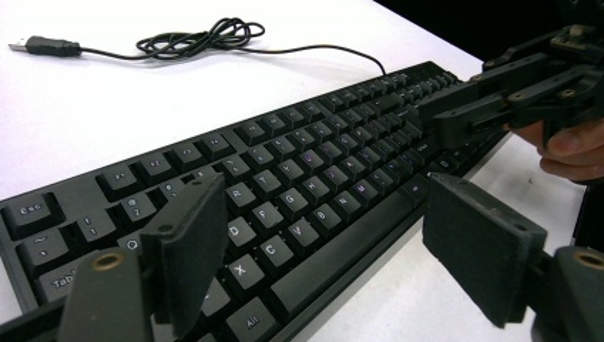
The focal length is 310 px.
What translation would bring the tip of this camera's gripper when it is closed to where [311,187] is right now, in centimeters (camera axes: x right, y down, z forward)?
(-0.4, 0.4, 7.4)

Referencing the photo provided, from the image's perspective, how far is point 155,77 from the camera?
0.258 meters

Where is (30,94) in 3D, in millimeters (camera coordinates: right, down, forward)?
(-186, -52, 210)

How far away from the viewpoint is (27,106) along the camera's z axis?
20.3cm

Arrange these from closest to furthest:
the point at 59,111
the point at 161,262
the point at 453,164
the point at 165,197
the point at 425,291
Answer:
1. the point at 161,262
2. the point at 165,197
3. the point at 425,291
4. the point at 59,111
5. the point at 453,164

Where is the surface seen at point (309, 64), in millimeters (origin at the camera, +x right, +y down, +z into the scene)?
(10, -118, 344)

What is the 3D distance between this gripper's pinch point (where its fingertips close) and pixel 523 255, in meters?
0.061

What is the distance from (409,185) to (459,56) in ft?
1.316

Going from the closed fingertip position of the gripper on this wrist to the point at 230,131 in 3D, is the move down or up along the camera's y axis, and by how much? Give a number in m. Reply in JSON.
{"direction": "up", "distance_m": 0.032}

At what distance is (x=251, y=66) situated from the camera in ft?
1.013

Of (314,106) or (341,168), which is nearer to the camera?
(341,168)

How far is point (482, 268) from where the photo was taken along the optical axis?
2.99 inches

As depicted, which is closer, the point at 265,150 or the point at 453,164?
the point at 265,150

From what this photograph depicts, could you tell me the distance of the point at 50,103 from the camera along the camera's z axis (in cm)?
21.0

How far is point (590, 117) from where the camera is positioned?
17.7cm

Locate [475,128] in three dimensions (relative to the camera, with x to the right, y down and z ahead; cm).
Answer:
(10.7, -2.5, 18.8)

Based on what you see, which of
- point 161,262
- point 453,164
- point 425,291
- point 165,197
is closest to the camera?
point 161,262

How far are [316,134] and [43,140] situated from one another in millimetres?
173

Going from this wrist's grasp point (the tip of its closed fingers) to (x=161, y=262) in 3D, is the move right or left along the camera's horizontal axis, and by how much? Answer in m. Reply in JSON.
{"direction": "left", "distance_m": 0.039}

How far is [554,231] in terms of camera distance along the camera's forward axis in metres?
0.253

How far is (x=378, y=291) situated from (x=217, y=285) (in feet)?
0.300

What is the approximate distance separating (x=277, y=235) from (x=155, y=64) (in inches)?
8.05

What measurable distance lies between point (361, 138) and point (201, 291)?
18.0 centimetres

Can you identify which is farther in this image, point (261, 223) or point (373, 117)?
point (373, 117)

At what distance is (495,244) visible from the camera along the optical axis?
7.1 cm

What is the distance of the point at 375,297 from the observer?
17.2 centimetres

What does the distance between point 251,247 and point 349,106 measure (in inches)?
6.31
